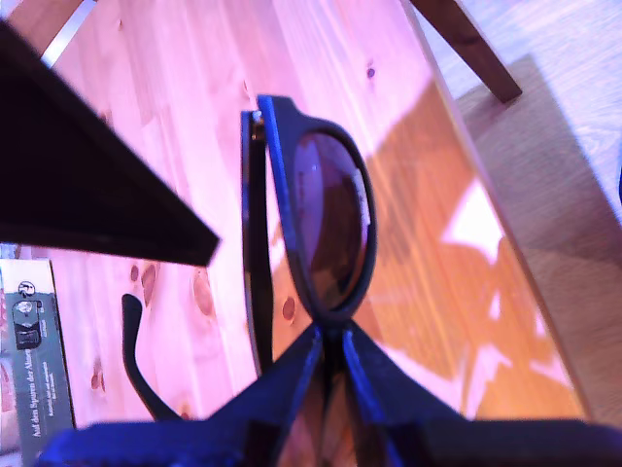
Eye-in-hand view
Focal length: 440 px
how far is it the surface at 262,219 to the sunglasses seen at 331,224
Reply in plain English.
It comes to 2.1 cm.

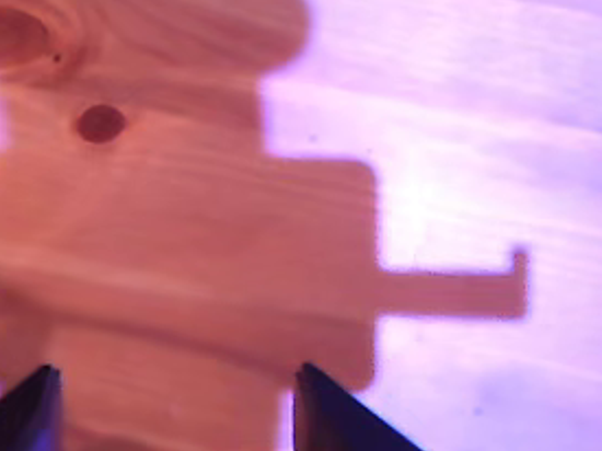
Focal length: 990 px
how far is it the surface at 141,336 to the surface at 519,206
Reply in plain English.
It comes to 11.2 cm.

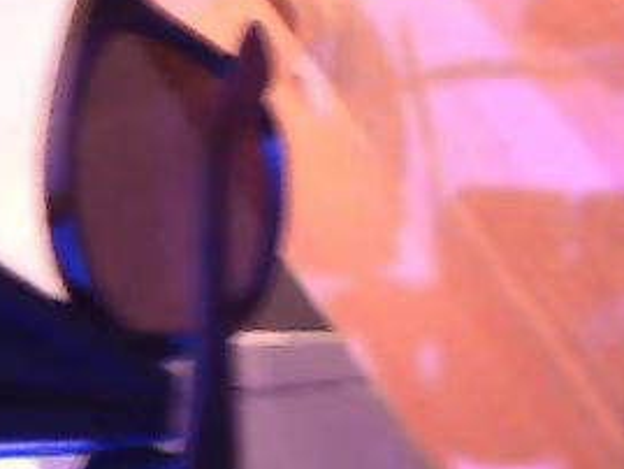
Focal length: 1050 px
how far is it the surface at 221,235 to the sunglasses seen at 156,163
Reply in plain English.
It comes to 1.5 cm.

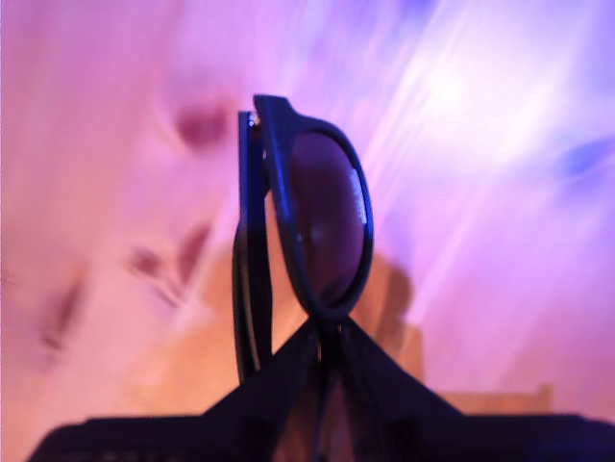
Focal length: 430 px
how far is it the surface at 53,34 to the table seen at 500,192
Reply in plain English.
It comes to 20.5 cm.

